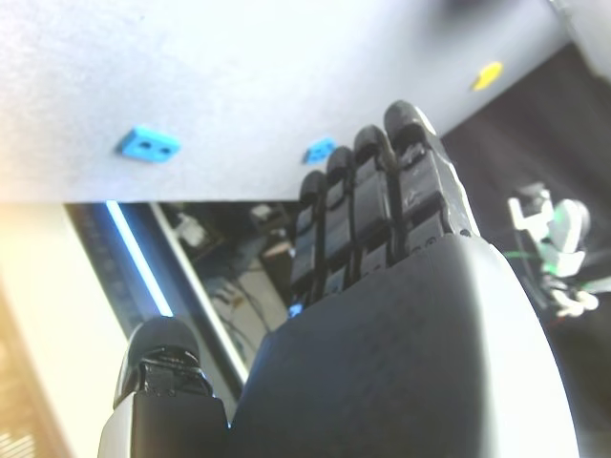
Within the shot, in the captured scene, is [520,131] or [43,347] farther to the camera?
[520,131]

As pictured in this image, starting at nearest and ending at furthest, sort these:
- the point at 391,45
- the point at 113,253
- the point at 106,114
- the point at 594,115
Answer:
the point at 106,114
the point at 391,45
the point at 113,253
the point at 594,115

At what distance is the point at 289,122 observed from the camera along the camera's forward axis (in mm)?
363

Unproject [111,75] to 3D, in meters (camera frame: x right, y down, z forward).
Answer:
(-0.138, -0.107, 0.198)

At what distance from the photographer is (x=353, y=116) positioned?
44.2 cm

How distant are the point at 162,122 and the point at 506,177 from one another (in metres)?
0.793

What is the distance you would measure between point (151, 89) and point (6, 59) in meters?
0.081

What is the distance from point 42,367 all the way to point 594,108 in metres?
1.109

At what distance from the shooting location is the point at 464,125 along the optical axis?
80.9cm

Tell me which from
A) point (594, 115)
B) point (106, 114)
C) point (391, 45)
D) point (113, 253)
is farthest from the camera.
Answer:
point (594, 115)

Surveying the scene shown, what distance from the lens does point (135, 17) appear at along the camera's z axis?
0.176 metres

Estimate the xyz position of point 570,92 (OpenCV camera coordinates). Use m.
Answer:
(0.553, -0.345, 0.702)

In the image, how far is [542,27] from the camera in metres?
0.529

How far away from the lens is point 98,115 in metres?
0.219

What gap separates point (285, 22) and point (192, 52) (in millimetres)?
75

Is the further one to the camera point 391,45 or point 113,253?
point 113,253

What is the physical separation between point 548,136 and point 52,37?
89.4 centimetres

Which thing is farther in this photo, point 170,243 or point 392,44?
point 170,243

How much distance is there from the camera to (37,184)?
0.241 m

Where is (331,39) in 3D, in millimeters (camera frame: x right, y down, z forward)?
(4, -184, 282)

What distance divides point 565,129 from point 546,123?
0.042 metres

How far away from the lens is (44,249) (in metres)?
0.447

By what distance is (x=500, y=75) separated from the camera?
0.637 metres
